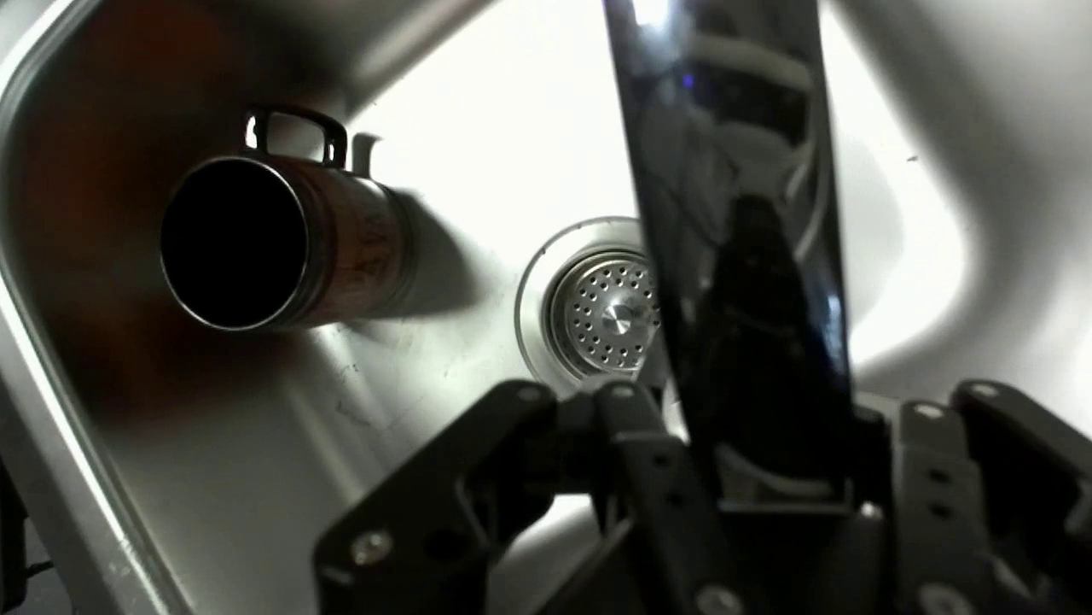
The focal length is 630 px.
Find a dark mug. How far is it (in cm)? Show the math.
Location: (286, 231)
Endpoints: (162, 222), (404, 212)
Size in pixels = √((404 − 162)² + (222 − 212)²) = 242 px
Actual size ≈ 13.1 cm
Distance = focal length × actual size ÷ size in pixels = 630 × 13.1 ÷ 242 = 34.1 cm
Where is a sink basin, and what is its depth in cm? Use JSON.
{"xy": [199, 441], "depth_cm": 34.3}
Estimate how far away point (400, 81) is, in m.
0.407
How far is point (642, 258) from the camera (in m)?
0.385
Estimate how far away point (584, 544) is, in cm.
39.7
